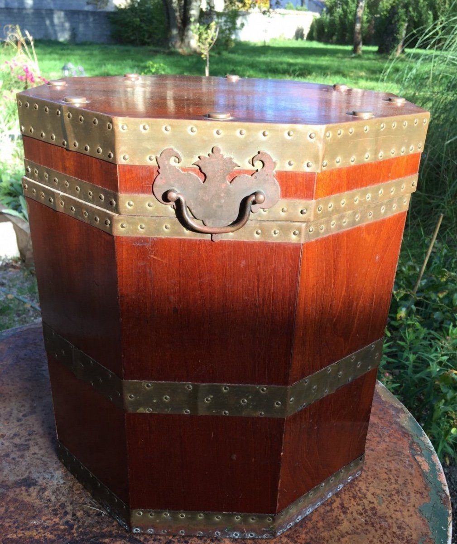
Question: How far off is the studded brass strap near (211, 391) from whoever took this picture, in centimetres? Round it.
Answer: 87 centimetres

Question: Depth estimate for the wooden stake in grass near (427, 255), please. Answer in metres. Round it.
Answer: 1.43 metres

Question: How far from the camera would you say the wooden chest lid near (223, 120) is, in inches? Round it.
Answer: 30 inches

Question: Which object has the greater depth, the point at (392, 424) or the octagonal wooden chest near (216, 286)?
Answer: The point at (392, 424)

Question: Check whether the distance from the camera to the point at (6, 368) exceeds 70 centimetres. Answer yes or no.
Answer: Yes

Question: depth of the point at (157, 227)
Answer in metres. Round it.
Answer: 0.80 metres

